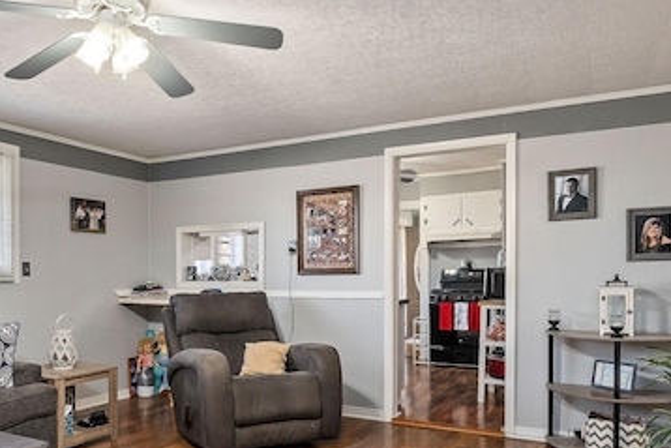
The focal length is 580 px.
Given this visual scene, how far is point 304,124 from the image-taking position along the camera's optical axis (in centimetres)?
466

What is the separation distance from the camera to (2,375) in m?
3.34

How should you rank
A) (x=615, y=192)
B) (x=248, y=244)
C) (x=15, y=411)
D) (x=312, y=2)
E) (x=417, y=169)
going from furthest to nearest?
1. (x=417, y=169)
2. (x=248, y=244)
3. (x=615, y=192)
4. (x=15, y=411)
5. (x=312, y=2)

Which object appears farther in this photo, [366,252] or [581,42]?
[366,252]

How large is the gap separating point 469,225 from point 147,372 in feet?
13.2

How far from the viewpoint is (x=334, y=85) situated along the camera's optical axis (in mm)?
3715

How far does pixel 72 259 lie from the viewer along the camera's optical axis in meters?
4.77

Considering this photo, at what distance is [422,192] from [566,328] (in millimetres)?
3543

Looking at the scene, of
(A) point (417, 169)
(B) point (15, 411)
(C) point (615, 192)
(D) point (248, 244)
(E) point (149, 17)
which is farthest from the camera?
(A) point (417, 169)

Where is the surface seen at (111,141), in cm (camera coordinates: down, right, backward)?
(-72, -197, -494)

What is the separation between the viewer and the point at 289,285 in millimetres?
5087

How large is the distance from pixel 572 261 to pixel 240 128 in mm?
2643

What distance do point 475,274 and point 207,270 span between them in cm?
330

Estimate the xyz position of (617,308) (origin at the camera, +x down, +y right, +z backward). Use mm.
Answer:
(543, 1750, -3861)

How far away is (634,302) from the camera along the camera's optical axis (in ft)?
12.9

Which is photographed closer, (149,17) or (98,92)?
(149,17)

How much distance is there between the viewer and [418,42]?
3.08 meters

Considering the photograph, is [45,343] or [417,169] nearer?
[45,343]

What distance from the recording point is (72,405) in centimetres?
370

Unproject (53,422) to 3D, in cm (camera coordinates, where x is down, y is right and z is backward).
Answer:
(124, -176, -336)

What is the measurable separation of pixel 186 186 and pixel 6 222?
174cm

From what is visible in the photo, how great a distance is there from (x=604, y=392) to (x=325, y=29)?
2.81 m

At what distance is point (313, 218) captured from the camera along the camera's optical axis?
197 inches
